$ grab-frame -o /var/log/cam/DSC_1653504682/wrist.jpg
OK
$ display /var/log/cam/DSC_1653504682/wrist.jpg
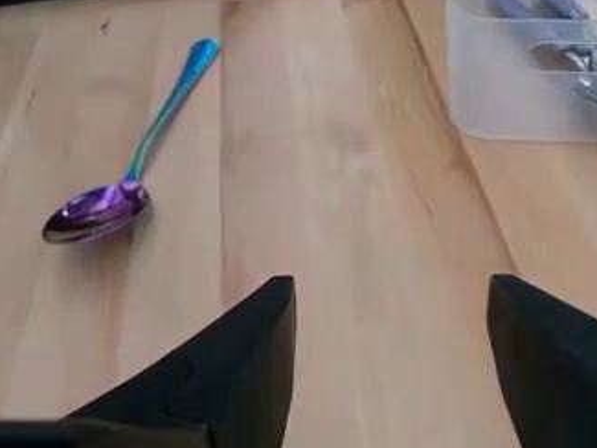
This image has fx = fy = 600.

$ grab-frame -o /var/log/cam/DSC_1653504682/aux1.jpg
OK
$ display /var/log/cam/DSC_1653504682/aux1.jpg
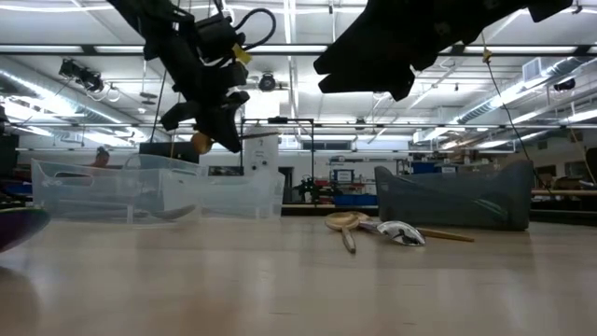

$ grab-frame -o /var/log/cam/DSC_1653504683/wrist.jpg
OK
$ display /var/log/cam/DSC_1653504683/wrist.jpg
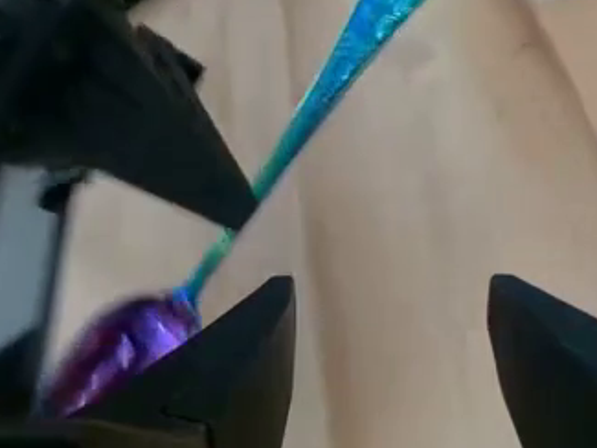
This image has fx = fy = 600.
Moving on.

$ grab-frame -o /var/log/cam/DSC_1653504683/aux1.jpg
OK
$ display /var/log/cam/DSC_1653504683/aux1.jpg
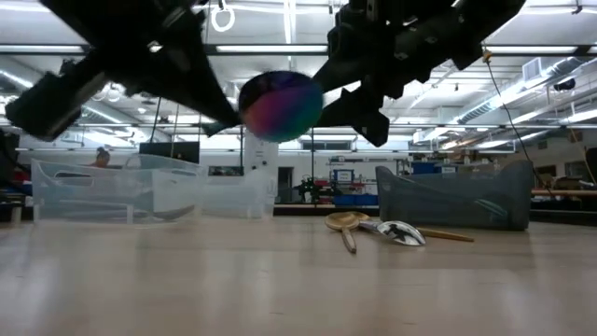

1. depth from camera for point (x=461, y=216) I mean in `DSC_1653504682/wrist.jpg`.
The z-distance from the camera to point (x=461, y=216) is 11.9 inches.
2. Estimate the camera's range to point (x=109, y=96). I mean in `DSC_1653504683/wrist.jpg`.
Point (x=109, y=96) has a depth from the camera of 7.2 inches.
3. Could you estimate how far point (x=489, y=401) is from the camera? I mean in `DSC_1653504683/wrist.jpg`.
Looking through the camera, point (x=489, y=401) is about 8.4 inches away.
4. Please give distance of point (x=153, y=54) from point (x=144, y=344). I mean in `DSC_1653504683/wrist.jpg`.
The distance separating point (x=153, y=54) and point (x=144, y=344) is roughly 3.7 inches.
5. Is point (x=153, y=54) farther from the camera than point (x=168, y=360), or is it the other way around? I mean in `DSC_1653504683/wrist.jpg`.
Looking at point (x=153, y=54) and point (x=168, y=360), the one further back is point (x=153, y=54).
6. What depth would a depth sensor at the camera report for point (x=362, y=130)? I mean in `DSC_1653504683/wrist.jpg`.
The distance between the lens and point (x=362, y=130) is 12.0 inches.
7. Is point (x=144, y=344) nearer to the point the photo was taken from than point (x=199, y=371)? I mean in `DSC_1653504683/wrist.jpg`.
no
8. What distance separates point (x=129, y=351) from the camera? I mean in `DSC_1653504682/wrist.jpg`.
From the lens, point (x=129, y=351) is about 10.9 inches away.
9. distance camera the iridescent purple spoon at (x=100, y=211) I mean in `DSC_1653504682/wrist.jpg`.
The camera sees the iridescent purple spoon at (x=100, y=211) at a depth of 12.0 inches.
